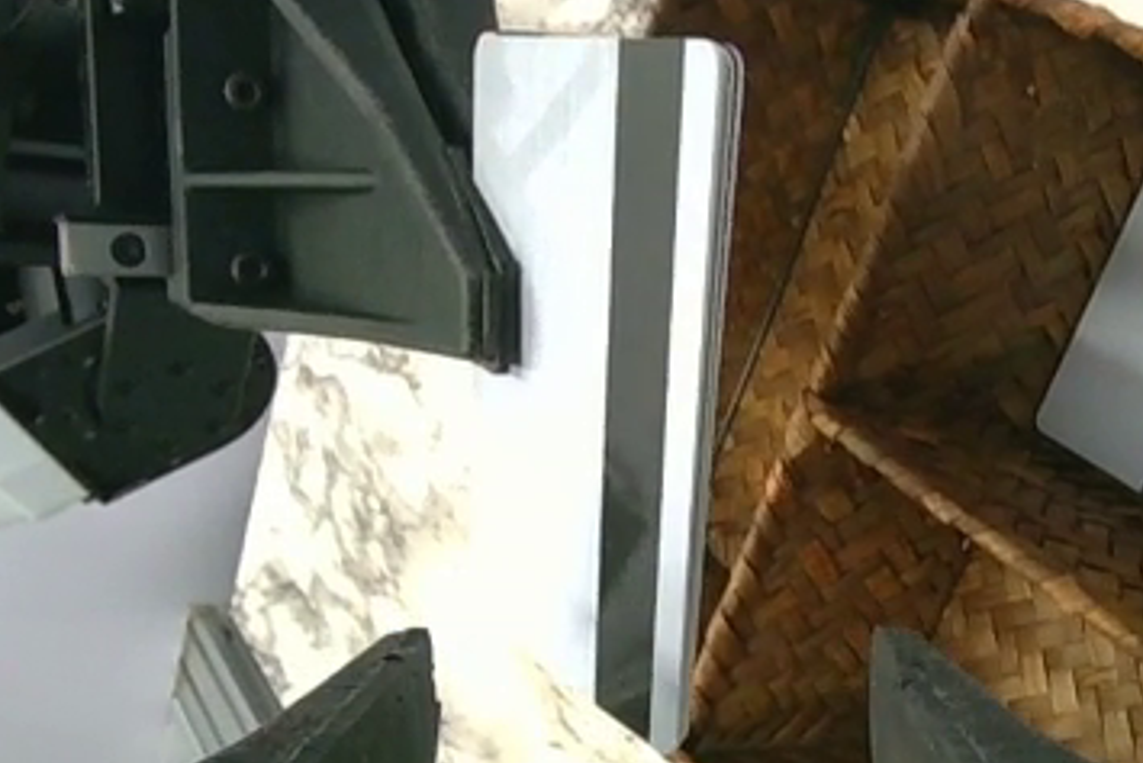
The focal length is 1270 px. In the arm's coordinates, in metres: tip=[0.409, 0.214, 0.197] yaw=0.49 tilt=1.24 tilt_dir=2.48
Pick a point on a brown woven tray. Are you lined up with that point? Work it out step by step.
Brown woven tray: pixel (957, 123)
Going straight down, the gripper lands at: (699, 655)
Offset right in the picture ~ -0.034 m (as if seen from straight overhead; perspective puts the point's pixel right of the landing spot)
Offset up in the picture ~ 0.112 m
Picture right, in the arm's axes = (cos(yaw), sin(yaw)) = (cos(0.49), sin(0.49)) = (0.882, 0.471)
Picture up, in the arm's axes = (-sin(yaw), cos(yaw)) = (-0.471, 0.882)
Move = offset right * picture right + offset up * picture up = -0.034 * (0.882, 0.471) + 0.112 * (-0.471, 0.882) = (-0.083, 0.083) m
New position = tip + move = (0.409, 0.214) + (-0.083, 0.083) = (0.326, 0.297) m
Distance to move = sqrt((-0.083)**2 + 0.083**2) = 0.117 m
Lined up (within 0.02 m)? 0.117 >= 0.02, so no
